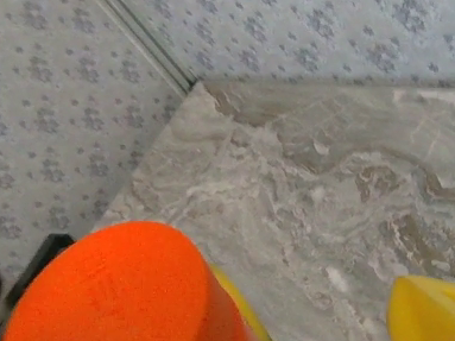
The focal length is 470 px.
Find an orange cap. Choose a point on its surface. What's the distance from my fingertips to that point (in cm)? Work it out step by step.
Where the fingertips would meet: at (188, 302), depth ≈ 9.3 cm
Orange cap: at (127, 322), depth ≈ 9.1 cm
Forward = object depth − fingertip depth = 9.1 − 9.3 = -0.2 cm
Right of the fingertips ≈ -1.2 cm
Down from the fingertips ≈ 0.3 cm
Distance = √(forward² + right² + down²) = √((-0.2)² + (-1.2)² + 0.3²) = 1.3 cm
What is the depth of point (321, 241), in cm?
50.6
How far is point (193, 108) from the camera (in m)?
0.843
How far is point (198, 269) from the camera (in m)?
0.098
